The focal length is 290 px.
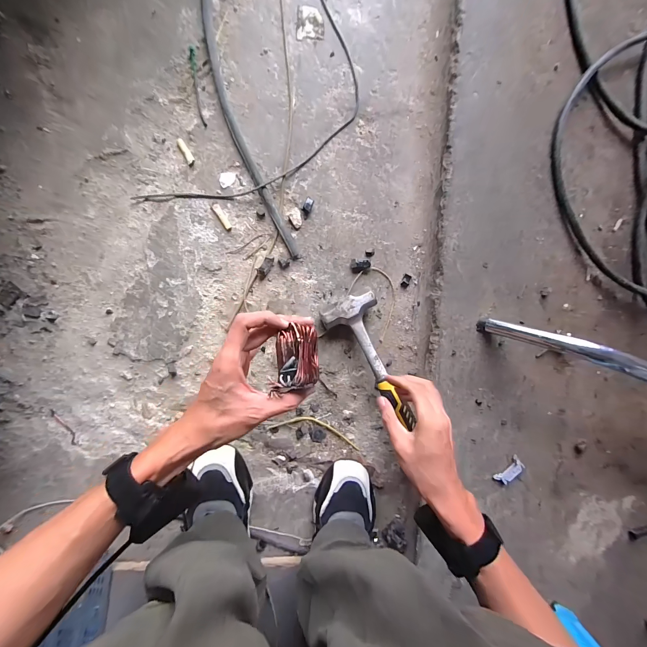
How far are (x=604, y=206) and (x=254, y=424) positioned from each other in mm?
654

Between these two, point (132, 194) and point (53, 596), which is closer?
point (53, 596)

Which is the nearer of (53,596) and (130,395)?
(53,596)

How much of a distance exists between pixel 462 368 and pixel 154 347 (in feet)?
1.629

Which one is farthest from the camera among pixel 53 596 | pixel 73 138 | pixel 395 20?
pixel 395 20

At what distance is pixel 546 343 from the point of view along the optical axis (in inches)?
15.76

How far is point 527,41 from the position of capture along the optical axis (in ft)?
1.454

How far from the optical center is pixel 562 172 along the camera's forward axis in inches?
18.23

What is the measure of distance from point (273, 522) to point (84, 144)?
0.671m

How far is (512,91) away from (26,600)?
31.44 inches

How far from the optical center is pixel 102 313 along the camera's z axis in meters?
0.441

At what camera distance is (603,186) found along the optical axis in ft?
1.586

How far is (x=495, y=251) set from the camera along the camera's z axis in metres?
0.459

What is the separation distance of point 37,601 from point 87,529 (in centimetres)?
5.0

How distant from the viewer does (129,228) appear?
1.450 feet

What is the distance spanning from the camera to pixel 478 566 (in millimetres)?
301

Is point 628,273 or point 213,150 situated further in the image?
point 628,273

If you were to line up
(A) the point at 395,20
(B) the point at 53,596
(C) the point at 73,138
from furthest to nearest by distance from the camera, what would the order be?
(A) the point at 395,20, (C) the point at 73,138, (B) the point at 53,596

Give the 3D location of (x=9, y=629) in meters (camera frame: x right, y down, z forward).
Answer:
(-0.224, 0.218, 0.204)

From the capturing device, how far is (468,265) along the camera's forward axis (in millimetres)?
459

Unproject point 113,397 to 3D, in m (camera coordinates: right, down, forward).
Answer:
(-0.335, 0.118, 0.456)

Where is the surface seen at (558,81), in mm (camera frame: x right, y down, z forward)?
(372, -384, 453)

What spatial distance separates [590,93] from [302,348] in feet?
2.072
